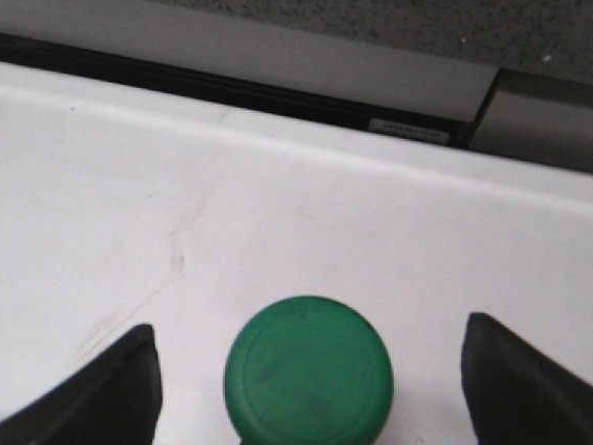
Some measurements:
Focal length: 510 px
Q: In this picture, how far from the camera is the green button? Roughly is fine. Tell me briefly.
A: About 11 centimetres from the camera.
